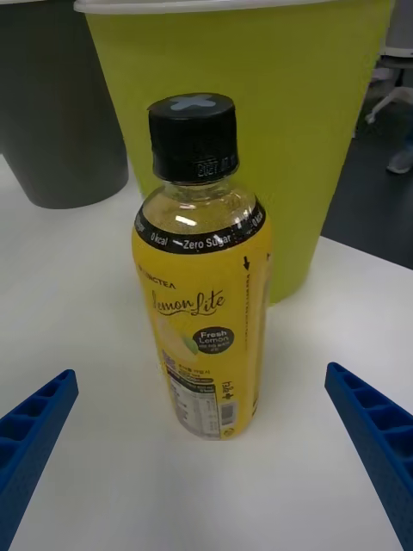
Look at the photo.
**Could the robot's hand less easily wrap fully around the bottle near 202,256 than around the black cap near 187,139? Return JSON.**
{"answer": "yes"}

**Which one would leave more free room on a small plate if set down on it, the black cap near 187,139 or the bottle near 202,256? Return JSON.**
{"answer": "the black cap"}

